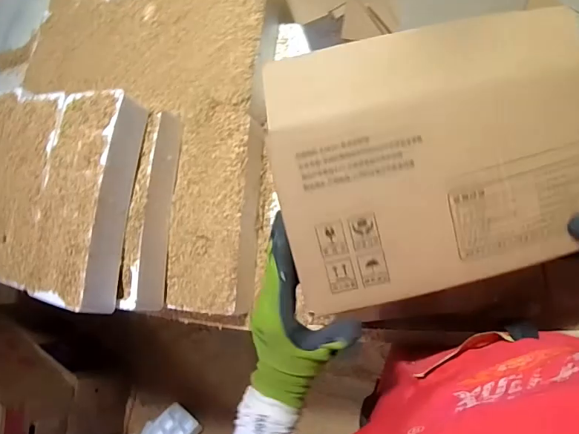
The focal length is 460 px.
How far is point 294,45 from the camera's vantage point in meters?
0.748

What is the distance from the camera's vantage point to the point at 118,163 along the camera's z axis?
1.948 ft

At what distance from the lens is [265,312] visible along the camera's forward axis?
40.6 cm

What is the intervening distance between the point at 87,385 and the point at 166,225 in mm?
1101

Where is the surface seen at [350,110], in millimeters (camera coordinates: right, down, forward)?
(49, -87, 364)

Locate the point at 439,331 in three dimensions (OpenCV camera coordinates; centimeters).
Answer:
(19.9, 16.0, 58.6)

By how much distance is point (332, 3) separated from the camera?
2.103 feet

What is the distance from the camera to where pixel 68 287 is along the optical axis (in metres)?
0.540

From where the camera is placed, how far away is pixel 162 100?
0.734m

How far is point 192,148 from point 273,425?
433 millimetres

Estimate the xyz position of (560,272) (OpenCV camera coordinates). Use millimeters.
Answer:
(351, 81, 520)

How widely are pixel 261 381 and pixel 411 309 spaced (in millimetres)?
247

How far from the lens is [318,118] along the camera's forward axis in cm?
36.8

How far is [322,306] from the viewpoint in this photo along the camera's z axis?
1.286ft

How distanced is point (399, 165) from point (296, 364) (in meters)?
0.201

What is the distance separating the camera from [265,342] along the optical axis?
41.2cm
